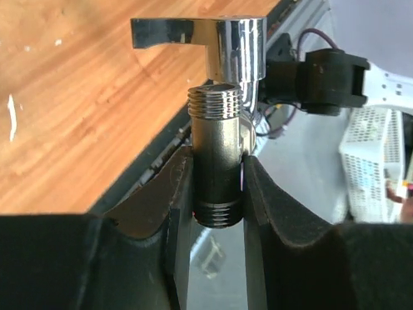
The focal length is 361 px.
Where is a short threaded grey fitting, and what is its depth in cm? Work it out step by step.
Pixel: (217, 153)
Endpoints: (213, 83), (220, 227)
Apparent size = sqrt((220 - 213)^2 + (227 - 83)^2) = 144 px
Physical size: about 5.1 cm
Distance from the camera = focal length * physical size / apparent size = 361 * 5.1 / 144 = 12.8 cm
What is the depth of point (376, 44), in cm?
77.0
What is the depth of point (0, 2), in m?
0.259
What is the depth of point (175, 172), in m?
0.114
